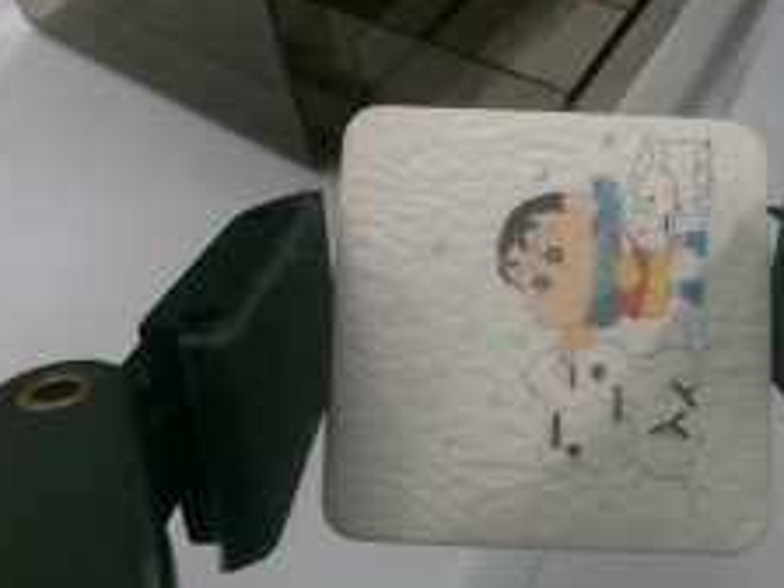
breadth of the small white square pack (meters) = 0.053
